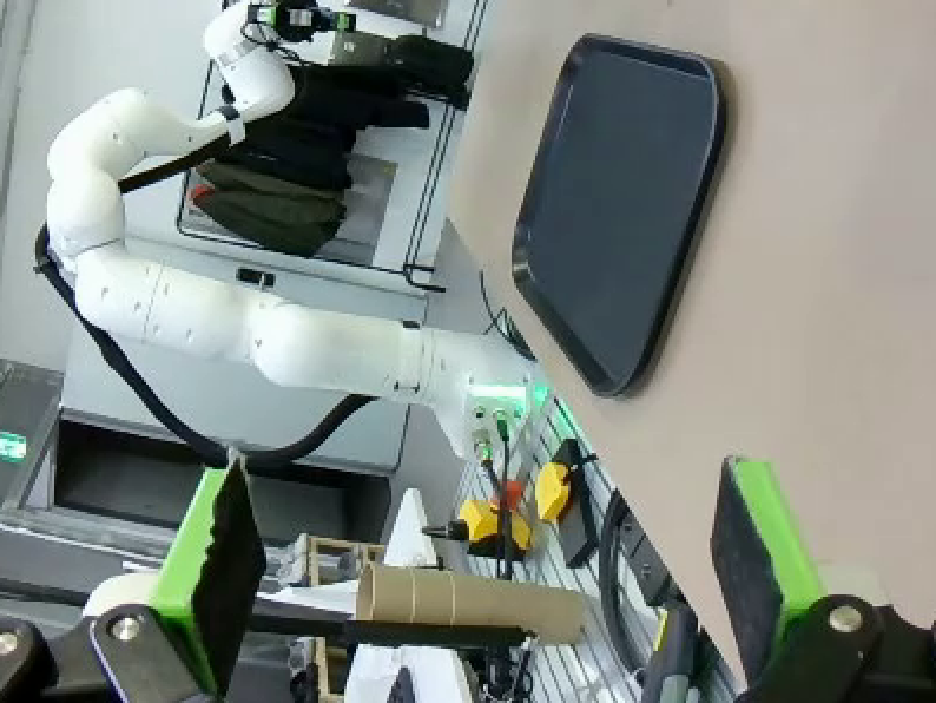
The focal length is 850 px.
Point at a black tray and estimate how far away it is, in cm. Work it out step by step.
Pixel: (630, 147)
Opposite edges: (569, 357), (659, 47)
Span in pixels = √((659 - 569)² + (357 - 47)²) = 323 px
Physical span ≈ 26.6 cm
Distance from the camera = focal length × physical span / span in pixels = 850 × 26.6 / 323 = 70.0 cm
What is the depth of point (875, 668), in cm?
8.9
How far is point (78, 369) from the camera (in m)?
4.450
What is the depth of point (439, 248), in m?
4.750
